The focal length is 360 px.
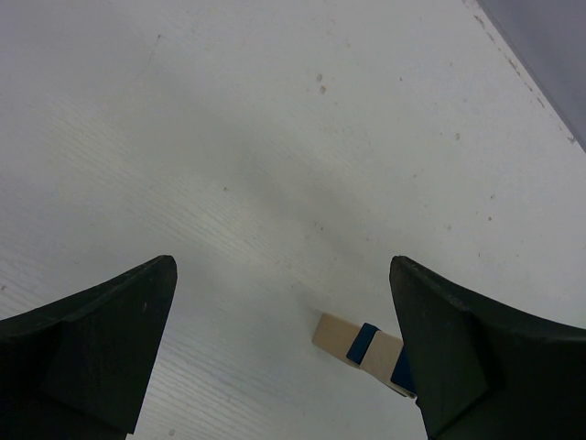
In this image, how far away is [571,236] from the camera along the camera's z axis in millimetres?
520

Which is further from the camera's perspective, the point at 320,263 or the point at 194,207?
the point at 320,263

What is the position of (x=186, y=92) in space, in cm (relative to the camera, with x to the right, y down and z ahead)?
(-9.1, -10.6, 28.8)

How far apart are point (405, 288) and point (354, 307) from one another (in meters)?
0.223

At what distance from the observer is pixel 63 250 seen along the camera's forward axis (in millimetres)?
247

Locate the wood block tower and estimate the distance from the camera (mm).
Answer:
(371, 345), 269 mm

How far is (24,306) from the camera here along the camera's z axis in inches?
9.28

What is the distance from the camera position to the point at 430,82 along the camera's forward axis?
0.402m

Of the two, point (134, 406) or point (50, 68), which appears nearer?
point (134, 406)

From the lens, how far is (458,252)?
0.413m

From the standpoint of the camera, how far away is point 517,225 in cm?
46.4

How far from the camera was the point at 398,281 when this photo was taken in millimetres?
141

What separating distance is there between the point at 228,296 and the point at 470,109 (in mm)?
356

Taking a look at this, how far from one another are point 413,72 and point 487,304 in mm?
361

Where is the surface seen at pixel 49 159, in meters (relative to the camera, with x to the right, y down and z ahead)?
(-0.174, -0.044, 0.247)

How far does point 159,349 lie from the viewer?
0.891 feet

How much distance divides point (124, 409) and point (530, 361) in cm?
10.8

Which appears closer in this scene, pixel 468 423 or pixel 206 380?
pixel 468 423
